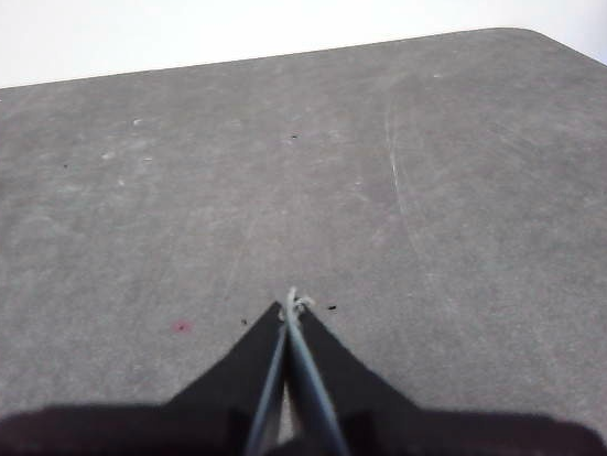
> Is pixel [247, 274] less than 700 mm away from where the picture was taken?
Yes
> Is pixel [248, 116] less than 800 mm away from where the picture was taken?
Yes
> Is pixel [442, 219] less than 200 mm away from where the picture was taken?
No
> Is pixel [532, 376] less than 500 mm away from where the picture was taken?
Yes
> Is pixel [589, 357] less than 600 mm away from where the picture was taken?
Yes
